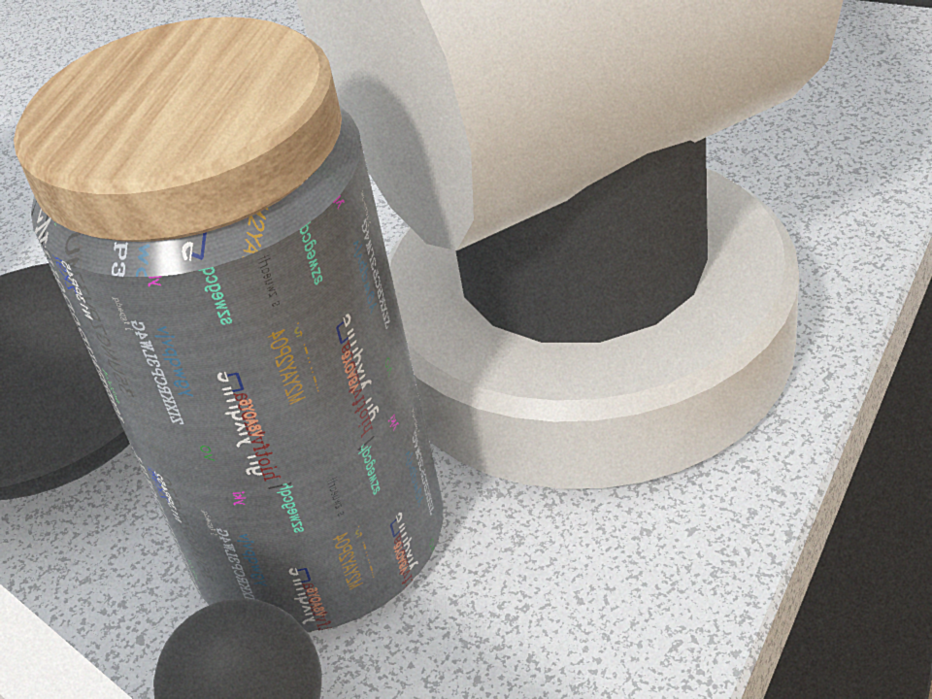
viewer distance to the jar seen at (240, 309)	26 cm
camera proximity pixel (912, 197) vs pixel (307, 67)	pixel (307, 67)
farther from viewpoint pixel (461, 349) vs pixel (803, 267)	pixel (803, 267)
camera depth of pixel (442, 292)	38 cm
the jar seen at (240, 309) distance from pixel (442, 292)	13 cm
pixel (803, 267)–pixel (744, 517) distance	11 cm
